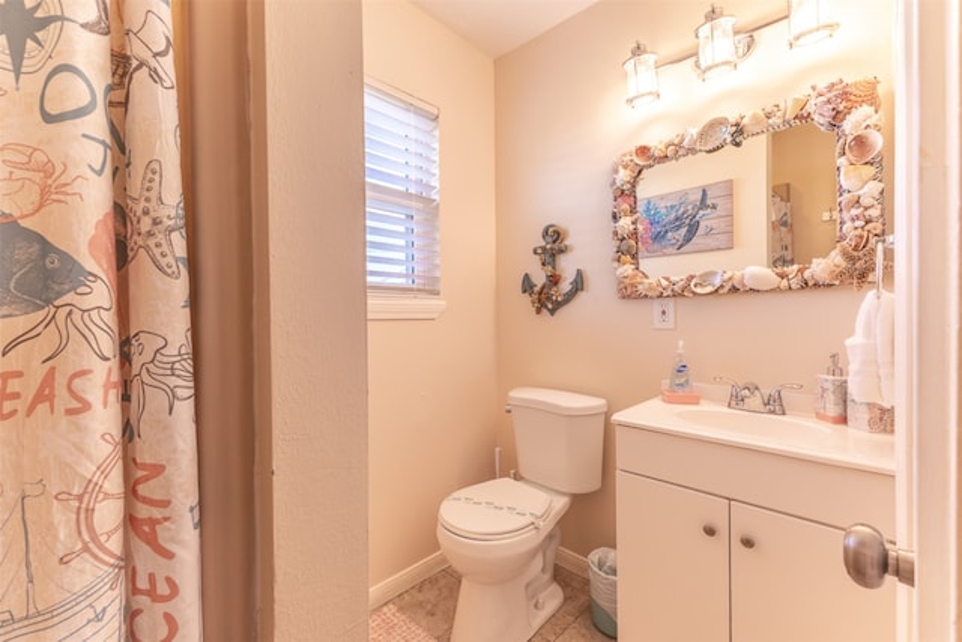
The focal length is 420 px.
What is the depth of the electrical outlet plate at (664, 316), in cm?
159.8
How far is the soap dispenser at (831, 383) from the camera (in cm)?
123.2
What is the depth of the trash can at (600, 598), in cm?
151.7
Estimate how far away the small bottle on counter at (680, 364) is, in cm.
150.6
